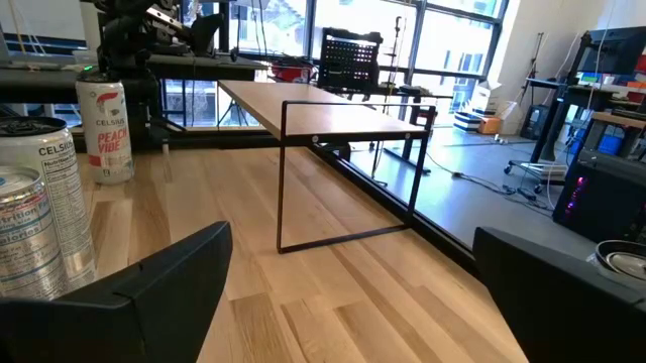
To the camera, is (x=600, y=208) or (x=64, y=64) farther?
(x=600, y=208)

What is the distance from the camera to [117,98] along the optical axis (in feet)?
1.538

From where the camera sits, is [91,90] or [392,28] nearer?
[91,90]

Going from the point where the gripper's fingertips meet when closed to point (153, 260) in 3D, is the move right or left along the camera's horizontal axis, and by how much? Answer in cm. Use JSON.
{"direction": "left", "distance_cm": 5.0}

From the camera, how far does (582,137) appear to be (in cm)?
298.8

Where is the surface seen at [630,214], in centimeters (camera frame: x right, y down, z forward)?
(205.3, 22.3, 220.6)

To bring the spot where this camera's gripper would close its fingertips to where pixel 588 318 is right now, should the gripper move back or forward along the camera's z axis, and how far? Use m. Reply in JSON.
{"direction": "back", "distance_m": 0.040}

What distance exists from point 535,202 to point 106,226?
333.7 centimetres

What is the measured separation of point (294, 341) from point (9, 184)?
0.233 meters

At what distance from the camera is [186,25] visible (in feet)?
1.728

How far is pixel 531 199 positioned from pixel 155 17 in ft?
10.849

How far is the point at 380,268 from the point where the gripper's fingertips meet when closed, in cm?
29.6

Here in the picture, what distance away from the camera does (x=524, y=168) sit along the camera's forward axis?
344.6 centimetres

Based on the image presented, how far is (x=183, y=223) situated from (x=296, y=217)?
0.501ft

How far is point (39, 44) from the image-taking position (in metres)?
2.306

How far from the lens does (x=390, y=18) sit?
384.2 cm

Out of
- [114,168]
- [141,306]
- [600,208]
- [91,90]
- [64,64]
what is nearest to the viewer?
[141,306]

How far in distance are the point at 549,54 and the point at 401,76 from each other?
267.8 centimetres

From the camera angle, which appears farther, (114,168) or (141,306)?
(114,168)

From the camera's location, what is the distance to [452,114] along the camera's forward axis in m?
5.255

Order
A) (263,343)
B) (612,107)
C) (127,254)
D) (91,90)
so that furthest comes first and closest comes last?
(612,107) > (91,90) > (127,254) > (263,343)

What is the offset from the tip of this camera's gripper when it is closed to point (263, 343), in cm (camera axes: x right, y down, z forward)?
(-6.6, 11.8, 16.6)

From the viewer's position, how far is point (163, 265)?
7.0 cm

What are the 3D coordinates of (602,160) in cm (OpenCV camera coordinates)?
(205.9, -15.7, 244.1)

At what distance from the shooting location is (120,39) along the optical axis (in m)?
0.519

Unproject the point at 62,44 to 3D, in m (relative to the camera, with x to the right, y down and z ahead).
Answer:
(-1.962, -1.005, 2.370)

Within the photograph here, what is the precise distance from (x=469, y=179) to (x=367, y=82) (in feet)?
5.016
